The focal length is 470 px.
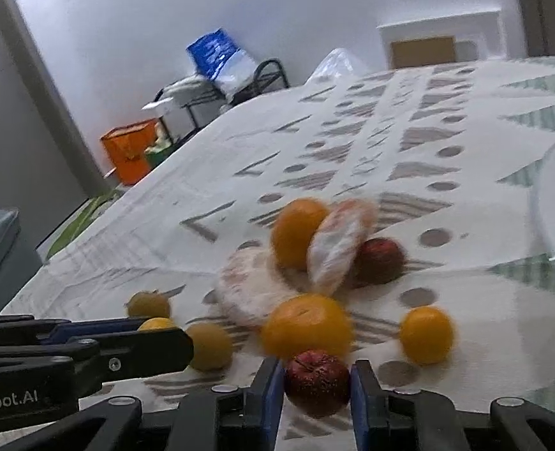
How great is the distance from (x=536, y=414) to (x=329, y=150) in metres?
0.33

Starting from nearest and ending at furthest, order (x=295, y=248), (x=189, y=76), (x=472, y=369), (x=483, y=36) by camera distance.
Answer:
(x=472, y=369), (x=295, y=248), (x=483, y=36), (x=189, y=76)

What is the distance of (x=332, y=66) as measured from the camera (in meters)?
1.64

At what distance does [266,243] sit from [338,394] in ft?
0.65

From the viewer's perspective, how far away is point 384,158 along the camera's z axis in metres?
0.34

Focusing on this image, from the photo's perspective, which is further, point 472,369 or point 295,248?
point 295,248

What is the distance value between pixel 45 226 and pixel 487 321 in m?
2.79

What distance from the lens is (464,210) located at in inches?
10.27

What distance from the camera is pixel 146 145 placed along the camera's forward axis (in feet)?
7.93

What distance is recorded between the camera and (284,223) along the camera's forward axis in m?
0.26

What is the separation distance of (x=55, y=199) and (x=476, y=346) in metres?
2.83

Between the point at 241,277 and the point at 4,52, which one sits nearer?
the point at 241,277

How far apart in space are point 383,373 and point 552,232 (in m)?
0.10

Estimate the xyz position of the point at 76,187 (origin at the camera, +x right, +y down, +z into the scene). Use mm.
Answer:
(-1248, -247, 2764)

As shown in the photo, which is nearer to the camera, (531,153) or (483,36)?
(531,153)

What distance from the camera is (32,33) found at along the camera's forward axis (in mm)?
2371

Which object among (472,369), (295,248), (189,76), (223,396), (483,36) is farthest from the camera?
(189,76)

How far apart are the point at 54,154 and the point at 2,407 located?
9.389 feet

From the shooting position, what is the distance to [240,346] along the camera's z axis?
0.24 m

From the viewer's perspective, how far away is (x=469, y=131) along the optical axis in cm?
32.9

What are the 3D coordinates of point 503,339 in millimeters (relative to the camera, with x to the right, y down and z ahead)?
(95, 47, 181)

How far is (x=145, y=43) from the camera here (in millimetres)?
2186

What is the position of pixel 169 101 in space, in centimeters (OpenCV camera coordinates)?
(-48.6, -55.2, 204.5)
